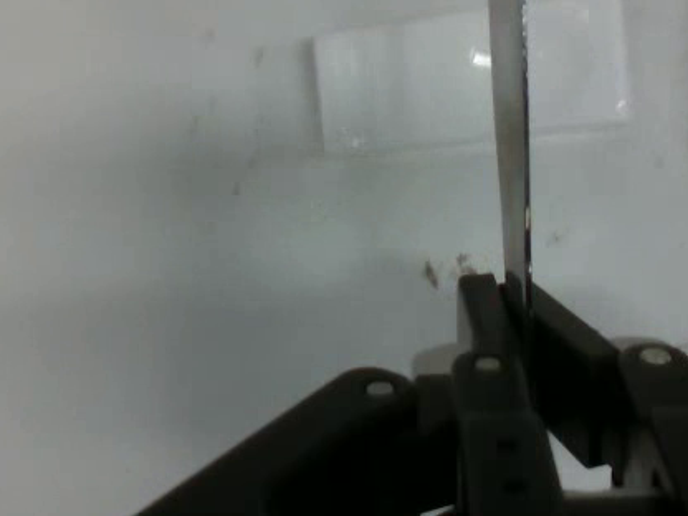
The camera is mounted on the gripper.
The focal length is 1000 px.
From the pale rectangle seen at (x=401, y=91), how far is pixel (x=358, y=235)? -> About 3.8 cm.
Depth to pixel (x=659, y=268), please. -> About 23.3 cm.
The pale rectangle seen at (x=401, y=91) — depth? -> About 23.3 cm.
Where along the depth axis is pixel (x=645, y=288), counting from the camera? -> About 23.4 cm.
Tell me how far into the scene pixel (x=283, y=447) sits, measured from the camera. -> About 12.9 cm.
